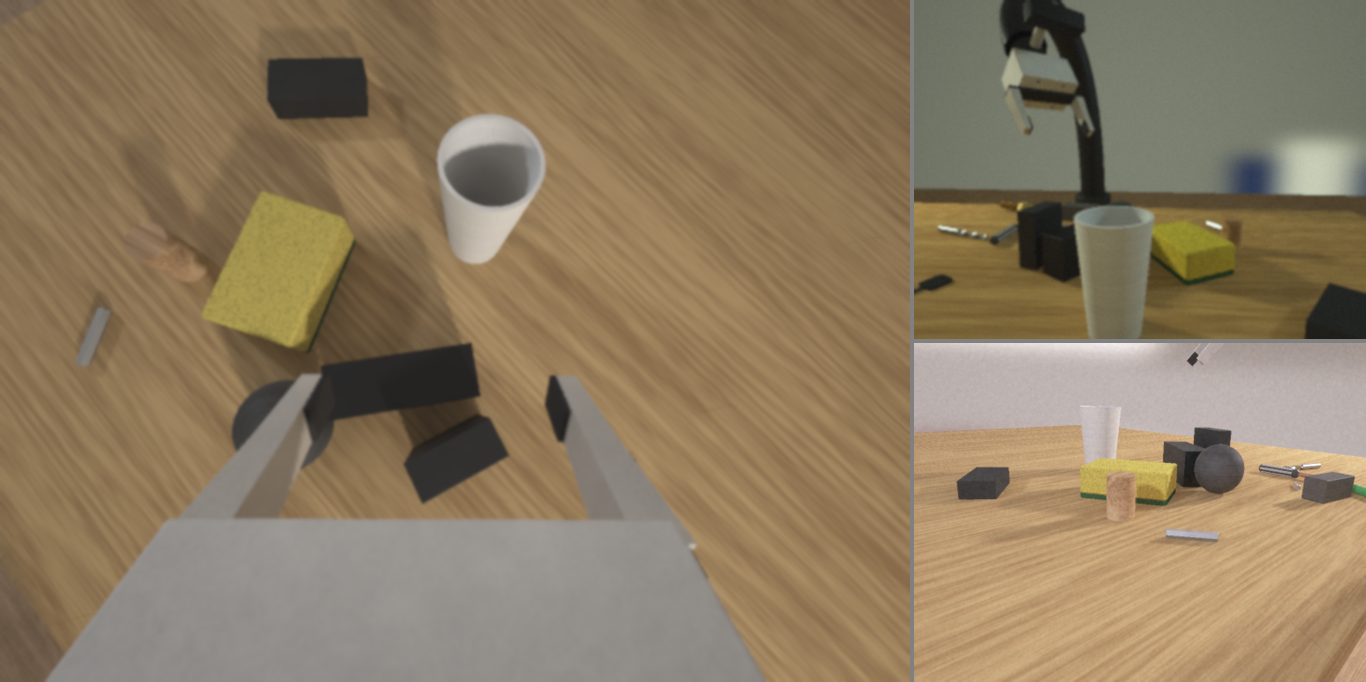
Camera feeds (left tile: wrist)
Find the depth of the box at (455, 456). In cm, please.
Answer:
It's 21.2 cm away.
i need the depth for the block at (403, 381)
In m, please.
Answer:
That's 0.241 m.
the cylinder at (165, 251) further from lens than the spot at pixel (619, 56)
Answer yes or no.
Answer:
no
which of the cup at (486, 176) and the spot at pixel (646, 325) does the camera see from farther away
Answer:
The spot at pixel (646, 325), by depth.
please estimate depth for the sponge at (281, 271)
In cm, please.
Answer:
I'd estimate 26.4 cm.
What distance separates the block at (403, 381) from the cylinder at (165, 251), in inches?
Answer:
Somewhere around 8.1 in.
